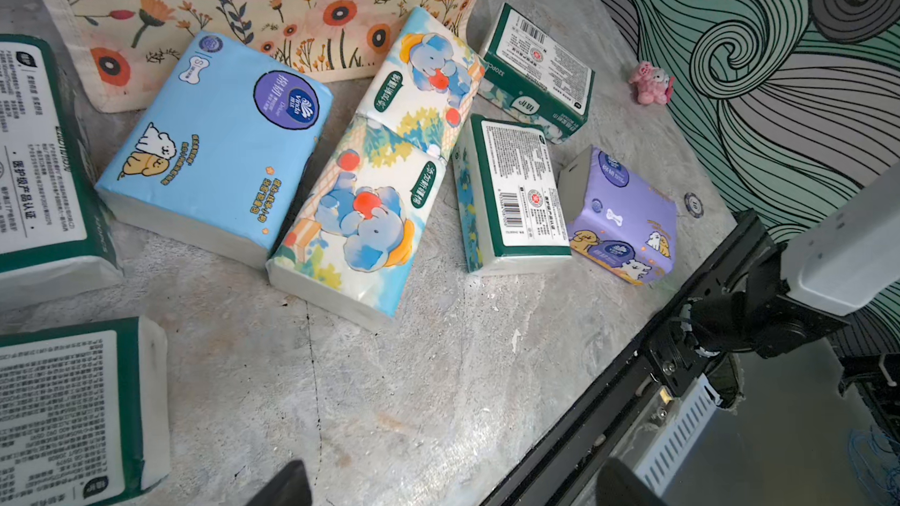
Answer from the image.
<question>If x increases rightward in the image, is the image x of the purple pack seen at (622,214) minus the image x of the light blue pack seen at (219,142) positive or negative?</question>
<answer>Positive.</answer>
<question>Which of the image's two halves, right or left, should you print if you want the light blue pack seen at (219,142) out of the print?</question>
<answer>Right.</answer>
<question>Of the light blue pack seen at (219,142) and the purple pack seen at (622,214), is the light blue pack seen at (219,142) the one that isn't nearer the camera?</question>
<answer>No.</answer>
